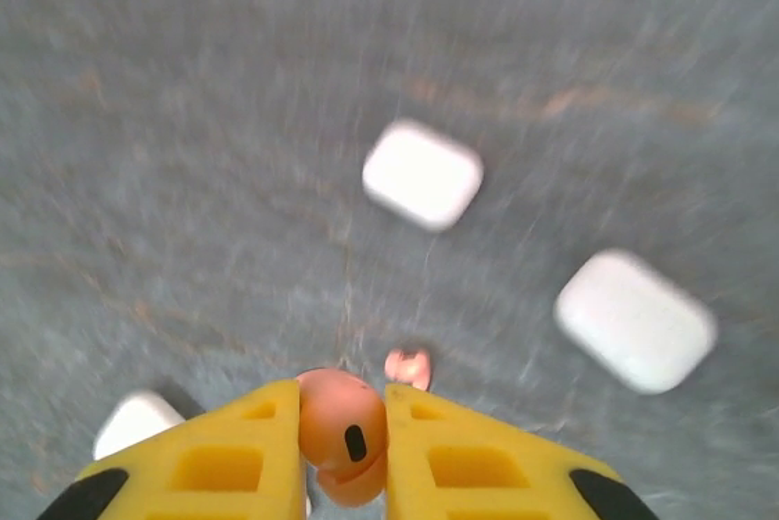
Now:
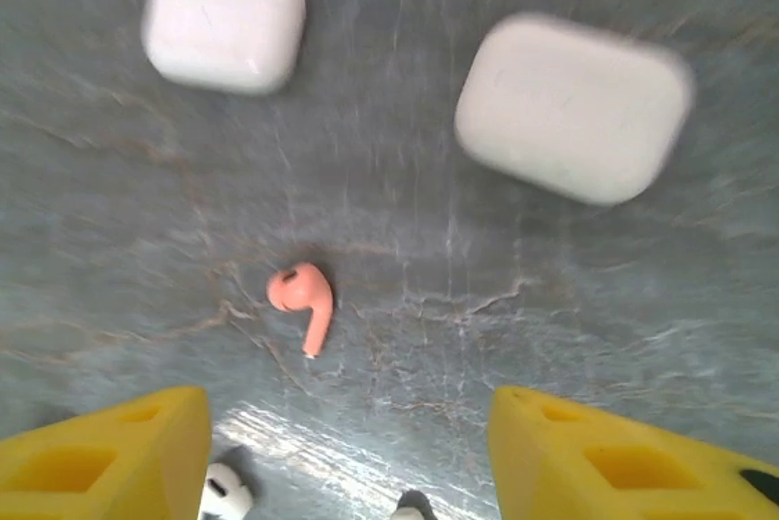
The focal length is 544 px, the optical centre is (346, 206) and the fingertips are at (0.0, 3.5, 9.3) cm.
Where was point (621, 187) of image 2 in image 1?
[651, 384]
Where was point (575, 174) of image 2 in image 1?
[624, 363]
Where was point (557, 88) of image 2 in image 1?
[631, 304]
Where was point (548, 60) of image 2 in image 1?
[630, 285]
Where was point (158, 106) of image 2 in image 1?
[347, 205]
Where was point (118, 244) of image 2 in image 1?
[277, 284]
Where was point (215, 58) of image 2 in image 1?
[410, 196]
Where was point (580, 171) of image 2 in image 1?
[628, 363]
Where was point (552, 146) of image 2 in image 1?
[616, 339]
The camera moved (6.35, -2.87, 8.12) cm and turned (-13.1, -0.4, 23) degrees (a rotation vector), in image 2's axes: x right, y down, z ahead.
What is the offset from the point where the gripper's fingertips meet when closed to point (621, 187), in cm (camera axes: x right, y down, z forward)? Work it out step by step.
In image 1: (651, 384)
Lens distortion: small
Corrected for the turn = (651, 384) rotated by (13.1, 0.4, -23) degrees = (670, 128)
Shift in y = 128 - 187 = -59 px
Pixels from centre = 128 - 206 = -78 px
Depth = (focal length × move down - pixels from centre × move ahead) / shift = (544 × (-2.87) - (-78) × 8.12) / (-59) = (-1561.28 - (-633.36)) / (-59) = -927.92 / (-59) = 15.7 cm
Right of the camera = (x - centre x) × depth / focal length = (621 - 346) × 15.7 / 544 = 7.9 cm
Down from the camera = (y - centre y) × depth / focal length = (187 - 206) × 15.7 / 544 = -0.5 cm
From the fingertips = (right, down, depth) - fingertips = (7.9, -0.5, 15.7) - (0.0, 3.5, 9.3) = (7.9, -4.0, 6.4) cm
Between the fingers? no
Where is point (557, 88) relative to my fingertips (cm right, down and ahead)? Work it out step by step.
In image 1: (631, 304)
Lens distortion: small
Corrected for the turn = (631, 304) rotated by (13.1, 0.4, -23) degrees = (629, 61)
Shift in x = 629 - 557 = 72 px
Pixels from centre = 629 - 346 = 283 px
Depth = (focal length × move right - pixels from centre × move ahead) / shift = (544 × 6.35 - 283 × 8.12) / 72 = (3454.4 - 2297.96) / 72 = 1156.44 / 72 = 16.1 cm
Right of the camera = (x - centre x) × depth / focal length = (557 - 346) × 16.1 / 544 = 6.2 cm
Down from the camera = (y - centre y) × depth / focal length = (88 - 206) × 16.1 / 544 = -3.5 cm
From the fingertips = (right, down, depth) - fingertips = (6.2, -3.5, 16.1) - (0.0, 3.5, 9.3) = (6.2, -7.0, 6.8) cm
Between the fingers? no
